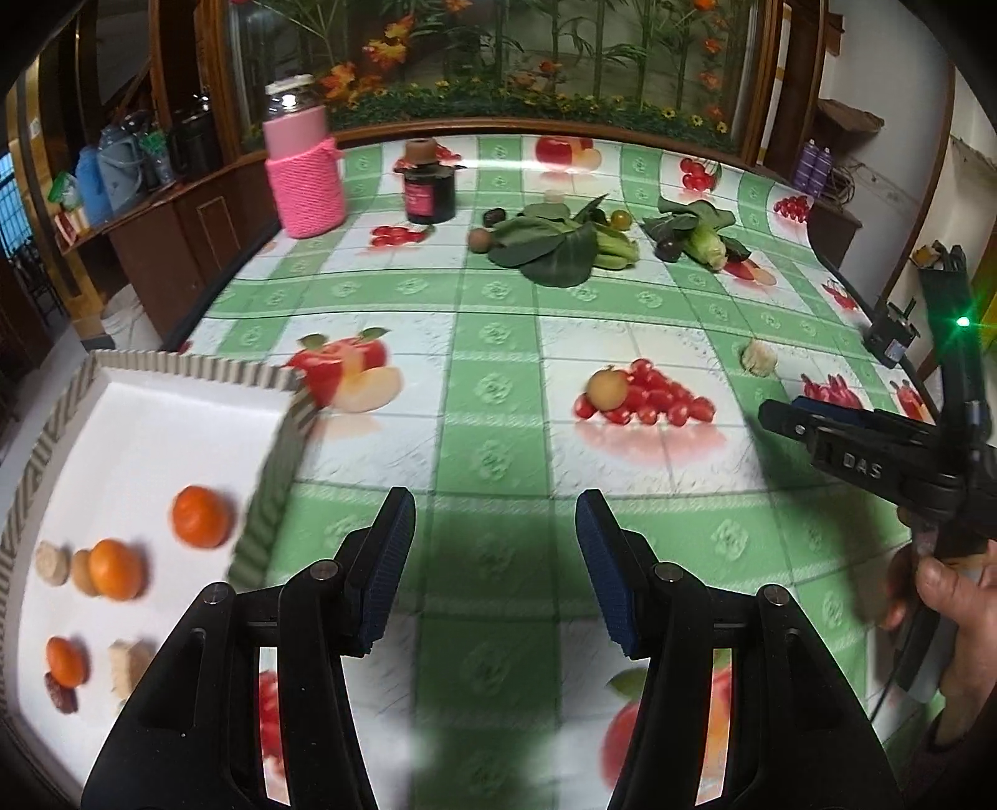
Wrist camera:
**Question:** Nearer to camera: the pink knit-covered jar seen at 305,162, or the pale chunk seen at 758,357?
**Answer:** the pale chunk

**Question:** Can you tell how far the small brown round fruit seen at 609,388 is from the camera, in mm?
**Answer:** about 206 mm

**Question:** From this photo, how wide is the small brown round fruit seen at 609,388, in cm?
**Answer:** about 2.6 cm

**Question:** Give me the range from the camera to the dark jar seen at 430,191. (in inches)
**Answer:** about 13.6 in

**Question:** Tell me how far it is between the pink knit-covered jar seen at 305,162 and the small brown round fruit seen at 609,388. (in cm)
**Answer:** about 35.7 cm

